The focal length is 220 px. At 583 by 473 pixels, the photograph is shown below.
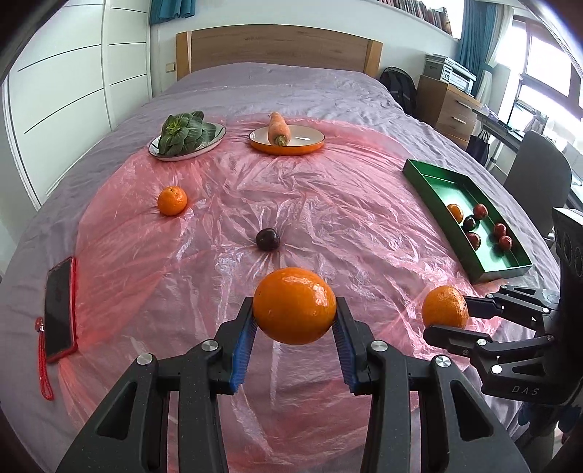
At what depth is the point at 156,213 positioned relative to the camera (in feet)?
0.927

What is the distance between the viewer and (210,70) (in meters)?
1.026

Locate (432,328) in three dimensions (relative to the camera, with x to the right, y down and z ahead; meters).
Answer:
(0.102, 0.060, 0.133)

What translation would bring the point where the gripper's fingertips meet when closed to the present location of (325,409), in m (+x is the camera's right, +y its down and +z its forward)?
(0.027, 0.097, 0.014)

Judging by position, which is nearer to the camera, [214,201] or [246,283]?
[246,283]

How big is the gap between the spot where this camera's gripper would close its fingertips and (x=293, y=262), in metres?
0.116

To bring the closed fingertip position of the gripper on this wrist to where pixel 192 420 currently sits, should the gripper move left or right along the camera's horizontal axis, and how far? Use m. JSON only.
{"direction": "left", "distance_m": 0.027}

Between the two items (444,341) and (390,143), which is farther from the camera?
(390,143)

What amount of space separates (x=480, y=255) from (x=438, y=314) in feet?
0.861

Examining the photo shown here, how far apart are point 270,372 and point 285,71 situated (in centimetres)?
147.2

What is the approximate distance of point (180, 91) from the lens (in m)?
0.910

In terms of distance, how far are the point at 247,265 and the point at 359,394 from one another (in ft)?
0.624

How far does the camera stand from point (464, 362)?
16.4cm

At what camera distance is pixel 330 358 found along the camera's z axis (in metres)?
0.177

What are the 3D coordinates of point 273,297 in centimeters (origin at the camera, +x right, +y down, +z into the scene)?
(-0.9, 2.3, 9.8)

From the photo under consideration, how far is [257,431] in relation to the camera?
0.129m

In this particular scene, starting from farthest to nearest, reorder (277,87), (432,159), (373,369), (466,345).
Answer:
(277,87)
(432,159)
(466,345)
(373,369)

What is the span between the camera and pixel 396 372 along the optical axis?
2.40 inches

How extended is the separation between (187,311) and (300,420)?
14.2 cm

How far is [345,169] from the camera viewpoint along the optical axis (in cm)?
38.6

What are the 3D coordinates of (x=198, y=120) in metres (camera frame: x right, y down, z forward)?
(-0.206, -0.275, 0.401)

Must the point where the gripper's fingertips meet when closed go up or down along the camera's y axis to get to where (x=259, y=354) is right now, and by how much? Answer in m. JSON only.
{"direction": "down", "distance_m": 0.058}

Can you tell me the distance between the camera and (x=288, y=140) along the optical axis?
433mm

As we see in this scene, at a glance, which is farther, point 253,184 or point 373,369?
point 253,184

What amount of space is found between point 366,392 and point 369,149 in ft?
1.692

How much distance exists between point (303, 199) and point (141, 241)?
0.230 m

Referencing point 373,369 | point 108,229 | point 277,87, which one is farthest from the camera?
point 277,87
